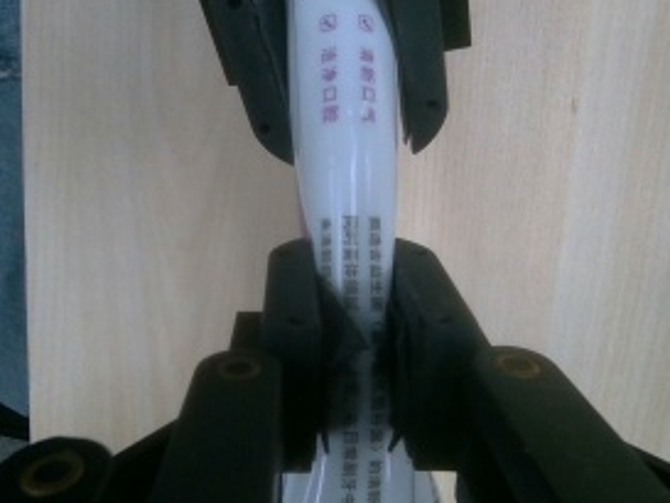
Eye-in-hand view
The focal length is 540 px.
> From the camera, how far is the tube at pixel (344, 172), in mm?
85
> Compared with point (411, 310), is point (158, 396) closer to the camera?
No.
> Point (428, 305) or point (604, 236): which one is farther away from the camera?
point (604, 236)
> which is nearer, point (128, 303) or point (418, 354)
point (418, 354)
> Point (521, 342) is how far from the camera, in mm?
191
